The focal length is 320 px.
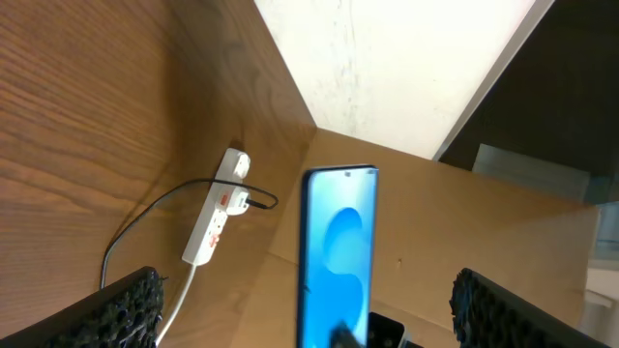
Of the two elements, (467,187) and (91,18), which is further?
(467,187)

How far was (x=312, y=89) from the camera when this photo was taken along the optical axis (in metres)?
0.736

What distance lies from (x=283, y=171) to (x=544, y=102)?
0.597m

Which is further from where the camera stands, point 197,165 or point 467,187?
point 467,187

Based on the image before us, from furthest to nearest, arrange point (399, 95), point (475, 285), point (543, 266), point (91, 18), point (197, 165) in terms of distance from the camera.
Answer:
1. point (543, 266)
2. point (399, 95)
3. point (197, 165)
4. point (91, 18)
5. point (475, 285)

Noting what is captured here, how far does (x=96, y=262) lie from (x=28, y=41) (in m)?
0.242

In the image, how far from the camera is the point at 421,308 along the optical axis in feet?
2.583

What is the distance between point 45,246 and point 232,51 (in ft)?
1.113

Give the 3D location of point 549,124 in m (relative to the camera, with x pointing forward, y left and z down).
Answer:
(0.629, -0.482, -0.102)

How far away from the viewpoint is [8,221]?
262 millimetres

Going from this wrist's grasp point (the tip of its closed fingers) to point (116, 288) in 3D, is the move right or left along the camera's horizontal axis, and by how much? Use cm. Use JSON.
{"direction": "left", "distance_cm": 4.6}

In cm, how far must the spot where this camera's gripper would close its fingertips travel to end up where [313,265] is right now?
10.7

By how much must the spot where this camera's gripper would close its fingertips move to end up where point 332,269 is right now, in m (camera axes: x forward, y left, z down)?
(0.116, -0.015, 0.030)

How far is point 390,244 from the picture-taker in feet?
2.765

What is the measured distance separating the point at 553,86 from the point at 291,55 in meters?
0.458

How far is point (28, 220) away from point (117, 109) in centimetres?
12.9

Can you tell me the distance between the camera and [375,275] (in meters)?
0.832

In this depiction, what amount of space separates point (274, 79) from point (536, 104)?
501mm

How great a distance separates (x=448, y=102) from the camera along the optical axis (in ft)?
1.804

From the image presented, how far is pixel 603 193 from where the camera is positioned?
75.4cm

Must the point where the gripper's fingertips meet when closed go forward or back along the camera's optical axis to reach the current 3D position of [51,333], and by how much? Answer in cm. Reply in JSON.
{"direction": "back", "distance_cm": 3.9}

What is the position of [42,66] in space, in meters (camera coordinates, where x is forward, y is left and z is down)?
(0.247, 0.215, -0.086)

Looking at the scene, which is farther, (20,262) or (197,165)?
(197,165)

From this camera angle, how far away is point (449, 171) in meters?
0.849

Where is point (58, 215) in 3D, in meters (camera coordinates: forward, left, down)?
(0.300, 0.245, 0.039)

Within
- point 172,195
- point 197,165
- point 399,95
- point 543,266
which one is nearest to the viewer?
point 172,195

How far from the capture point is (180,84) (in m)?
0.395
